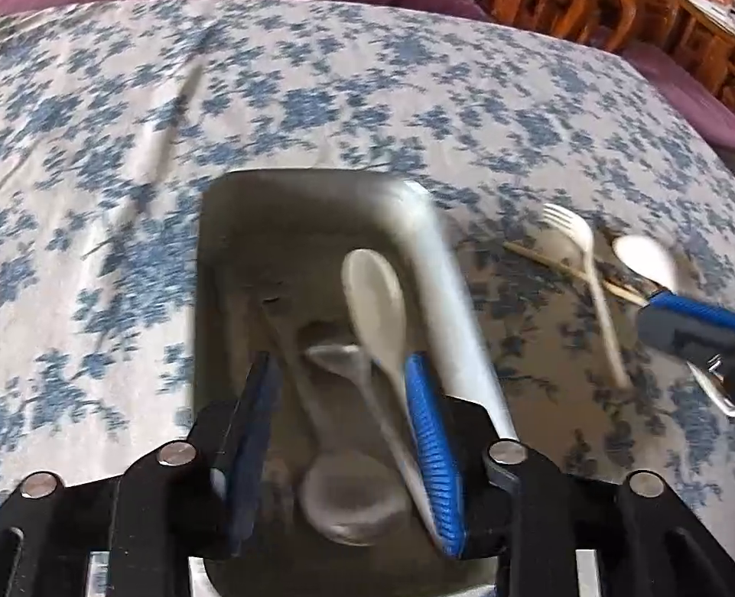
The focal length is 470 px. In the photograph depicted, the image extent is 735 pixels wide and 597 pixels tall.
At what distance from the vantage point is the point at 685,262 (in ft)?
1.172

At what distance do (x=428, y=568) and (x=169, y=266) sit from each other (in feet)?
0.699

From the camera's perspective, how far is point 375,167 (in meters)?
0.343

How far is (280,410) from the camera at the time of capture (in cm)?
22.1

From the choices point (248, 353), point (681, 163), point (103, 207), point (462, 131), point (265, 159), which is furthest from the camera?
point (681, 163)

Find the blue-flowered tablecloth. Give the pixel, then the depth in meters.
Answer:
(1, 225), 0.244 meters

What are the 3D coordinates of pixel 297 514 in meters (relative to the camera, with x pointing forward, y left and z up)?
(0.191, 0.030, -0.096)

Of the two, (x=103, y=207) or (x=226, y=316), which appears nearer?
(x=226, y=316)

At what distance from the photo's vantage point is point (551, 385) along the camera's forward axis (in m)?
0.260

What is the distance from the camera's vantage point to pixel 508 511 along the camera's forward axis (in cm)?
7.3

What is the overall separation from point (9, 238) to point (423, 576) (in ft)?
1.015

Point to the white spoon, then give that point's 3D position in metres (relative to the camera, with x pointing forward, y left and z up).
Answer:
(375, 301), at (0.245, -0.004, -0.002)

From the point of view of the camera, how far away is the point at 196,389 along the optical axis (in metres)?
0.174

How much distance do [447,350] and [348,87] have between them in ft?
0.951

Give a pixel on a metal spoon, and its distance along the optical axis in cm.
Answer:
[345, 492], 19.3 cm

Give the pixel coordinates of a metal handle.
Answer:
(720, 400)

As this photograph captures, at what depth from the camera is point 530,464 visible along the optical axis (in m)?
0.079

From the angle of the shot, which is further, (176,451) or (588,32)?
(588,32)

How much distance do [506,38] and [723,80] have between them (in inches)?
42.07

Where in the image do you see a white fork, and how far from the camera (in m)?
(580, 231), 0.334 m

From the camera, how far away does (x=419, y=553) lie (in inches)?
7.58

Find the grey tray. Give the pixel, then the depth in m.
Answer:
[222, 263], 0.254 m

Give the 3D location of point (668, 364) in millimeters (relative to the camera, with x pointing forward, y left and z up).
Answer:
(285, -214, -52)
